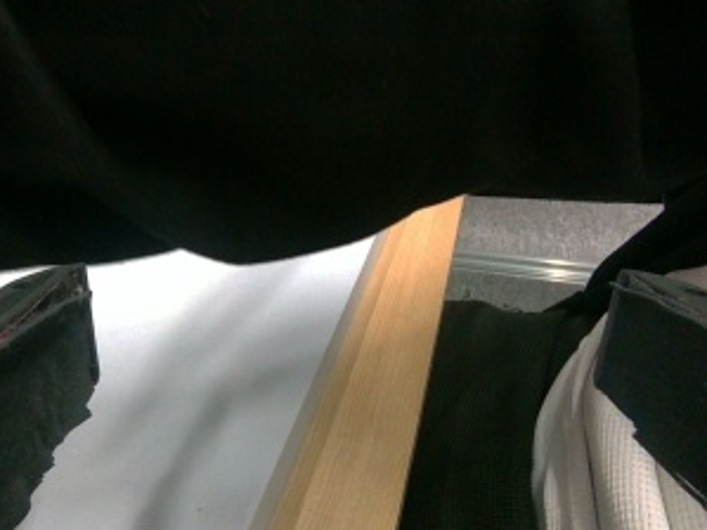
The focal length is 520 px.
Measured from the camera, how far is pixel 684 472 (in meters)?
0.079

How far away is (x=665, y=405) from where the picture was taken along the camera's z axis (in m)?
0.082

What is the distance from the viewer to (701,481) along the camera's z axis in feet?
0.252

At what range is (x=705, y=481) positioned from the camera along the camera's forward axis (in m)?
0.076
